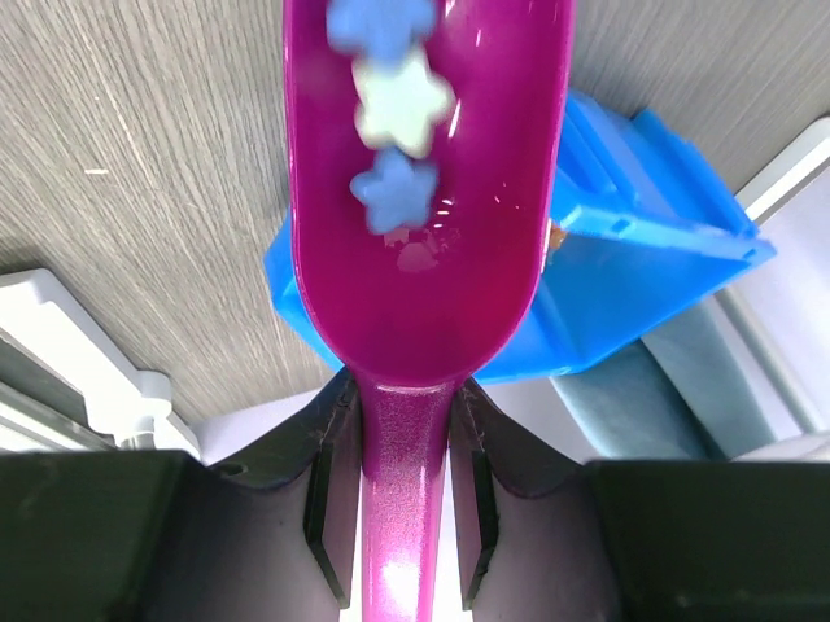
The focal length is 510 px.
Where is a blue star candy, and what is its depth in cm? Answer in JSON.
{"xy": [396, 191], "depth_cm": 11.4}
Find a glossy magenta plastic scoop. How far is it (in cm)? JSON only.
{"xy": [416, 305], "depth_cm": 12.2}
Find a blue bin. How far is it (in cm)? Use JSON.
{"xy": [662, 233], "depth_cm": 20.4}
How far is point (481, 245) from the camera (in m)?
0.120
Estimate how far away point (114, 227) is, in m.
0.252
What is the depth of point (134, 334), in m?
0.341
